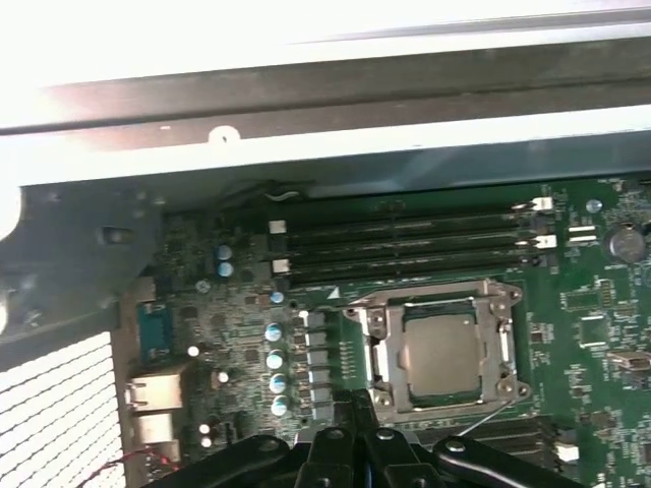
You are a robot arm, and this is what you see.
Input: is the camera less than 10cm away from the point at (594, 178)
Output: No.
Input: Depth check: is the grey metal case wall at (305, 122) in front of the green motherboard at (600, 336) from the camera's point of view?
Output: Yes.
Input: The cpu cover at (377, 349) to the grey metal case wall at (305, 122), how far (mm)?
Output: ~168mm.
